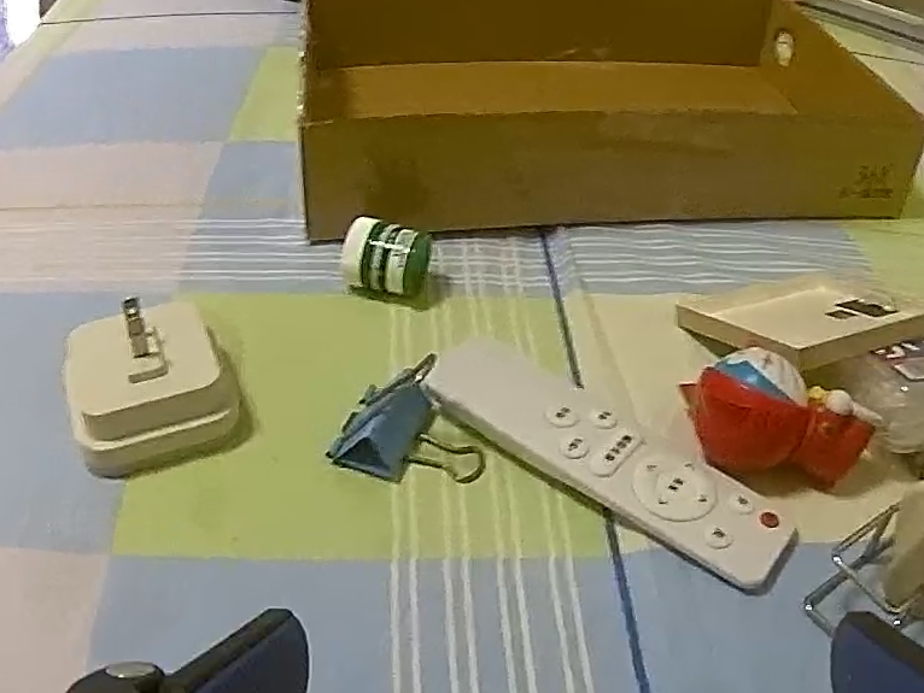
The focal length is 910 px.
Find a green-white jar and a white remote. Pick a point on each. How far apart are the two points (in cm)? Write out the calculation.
Green-white jar: at (386, 259), depth ≈ 37.7 cm
White remote: at (614, 464), depth ≈ 31.5 cm
Gap across the image ≈ 12.5 cm
Depth gap = 37.7 − 31.5 = 6.2 cm
Distance = √(gap across the image² + depth gap²) = √(12.5² + 6.2²) = 14.0 cm
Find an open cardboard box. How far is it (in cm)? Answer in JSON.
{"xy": [596, 169], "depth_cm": 42.4}
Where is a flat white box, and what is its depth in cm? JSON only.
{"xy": [805, 316], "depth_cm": 40.1}
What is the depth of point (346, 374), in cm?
35.4
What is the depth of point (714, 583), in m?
0.300
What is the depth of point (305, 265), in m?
0.403
